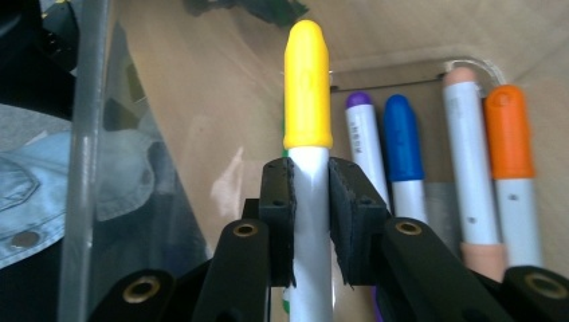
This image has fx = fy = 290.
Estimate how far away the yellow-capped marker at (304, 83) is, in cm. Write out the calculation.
Physical size ≈ 1.7 cm
Opposite edges: (285, 83), (329, 83)
Apparent size = 329 - 285 = 44 px
Depth = focal length × physical size / apparent size = 290 × 1.7 / 44 = 11.2 cm
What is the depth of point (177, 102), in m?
0.223
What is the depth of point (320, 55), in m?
0.111
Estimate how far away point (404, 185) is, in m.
0.150
